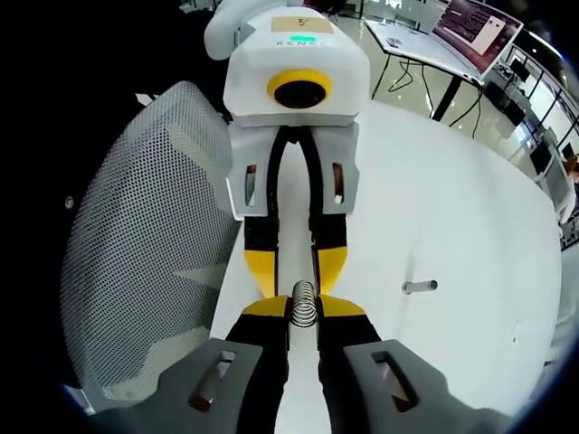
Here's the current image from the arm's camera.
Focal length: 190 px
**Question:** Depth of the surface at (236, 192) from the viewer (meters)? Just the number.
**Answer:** 0.118

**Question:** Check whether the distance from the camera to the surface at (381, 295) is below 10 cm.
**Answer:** No

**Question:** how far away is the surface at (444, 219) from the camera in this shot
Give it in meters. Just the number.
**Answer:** 0.234

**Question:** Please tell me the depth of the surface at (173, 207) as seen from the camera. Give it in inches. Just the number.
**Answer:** 7.2

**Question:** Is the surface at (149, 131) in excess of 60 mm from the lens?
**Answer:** Yes

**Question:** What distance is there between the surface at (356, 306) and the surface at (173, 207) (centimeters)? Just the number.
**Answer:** 20.1

